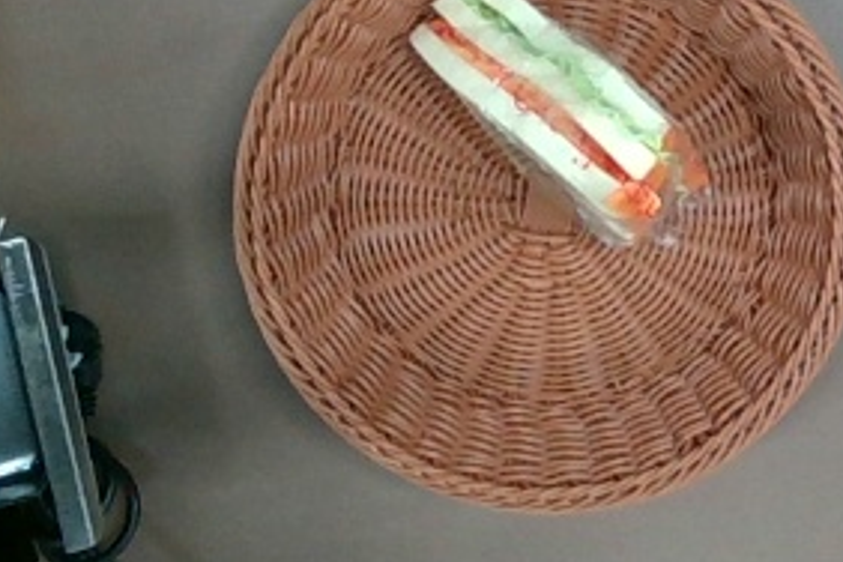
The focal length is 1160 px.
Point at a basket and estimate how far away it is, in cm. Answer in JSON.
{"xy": [512, 360], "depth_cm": 60.5}
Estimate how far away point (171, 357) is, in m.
0.614
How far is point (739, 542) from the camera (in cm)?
64.4
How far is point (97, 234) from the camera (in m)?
0.596
